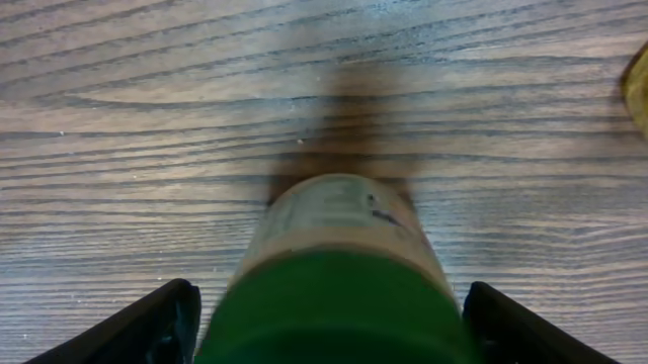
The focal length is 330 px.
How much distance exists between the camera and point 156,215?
0.144 m

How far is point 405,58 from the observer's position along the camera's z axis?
11.6 centimetres

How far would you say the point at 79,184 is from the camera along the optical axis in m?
0.142

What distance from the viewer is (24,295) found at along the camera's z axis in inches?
6.47

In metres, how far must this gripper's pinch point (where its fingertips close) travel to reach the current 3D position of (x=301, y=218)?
0.024

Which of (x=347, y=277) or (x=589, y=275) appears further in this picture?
(x=589, y=275)

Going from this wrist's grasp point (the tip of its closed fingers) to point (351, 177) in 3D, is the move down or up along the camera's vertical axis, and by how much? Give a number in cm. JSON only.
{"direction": "up", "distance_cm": 3.6}

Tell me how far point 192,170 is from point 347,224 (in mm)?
78

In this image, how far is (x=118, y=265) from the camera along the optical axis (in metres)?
0.154

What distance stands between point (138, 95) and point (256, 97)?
47mm

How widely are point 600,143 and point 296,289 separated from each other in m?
0.127

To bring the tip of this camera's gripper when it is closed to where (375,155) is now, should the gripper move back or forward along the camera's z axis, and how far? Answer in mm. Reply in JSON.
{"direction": "forward", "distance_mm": 33}

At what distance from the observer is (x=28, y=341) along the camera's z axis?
17.5 centimetres

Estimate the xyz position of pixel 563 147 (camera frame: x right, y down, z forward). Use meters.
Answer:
(0.090, -0.013, 0.123)

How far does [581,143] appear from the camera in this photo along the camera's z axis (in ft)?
0.400

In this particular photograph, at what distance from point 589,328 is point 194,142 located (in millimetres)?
192

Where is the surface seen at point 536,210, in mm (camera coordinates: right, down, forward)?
(85, 11, 132)

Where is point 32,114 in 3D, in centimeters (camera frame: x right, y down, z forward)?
(-11.9, -2.8, 13.3)

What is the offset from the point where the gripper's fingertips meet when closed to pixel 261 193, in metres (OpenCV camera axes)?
(-0.025, -0.029, 0.042)

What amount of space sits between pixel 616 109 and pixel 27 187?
0.785 ft

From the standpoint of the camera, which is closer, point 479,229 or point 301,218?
point 301,218

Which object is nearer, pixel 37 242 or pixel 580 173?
pixel 580 173

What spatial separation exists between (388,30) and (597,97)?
7.9 cm

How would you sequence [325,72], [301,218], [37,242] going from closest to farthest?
1. [301,218]
2. [325,72]
3. [37,242]

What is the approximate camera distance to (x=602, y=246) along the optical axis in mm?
135

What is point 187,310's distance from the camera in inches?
3.70

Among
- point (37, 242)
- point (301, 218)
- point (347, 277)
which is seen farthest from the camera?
point (37, 242)
